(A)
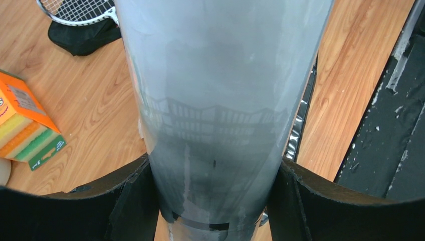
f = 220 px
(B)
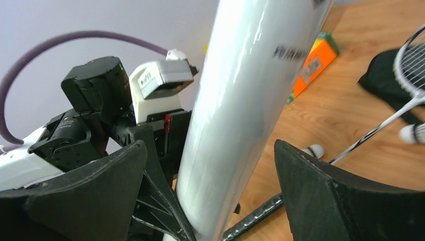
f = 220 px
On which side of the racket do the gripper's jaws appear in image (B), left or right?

Left

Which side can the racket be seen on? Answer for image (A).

Left

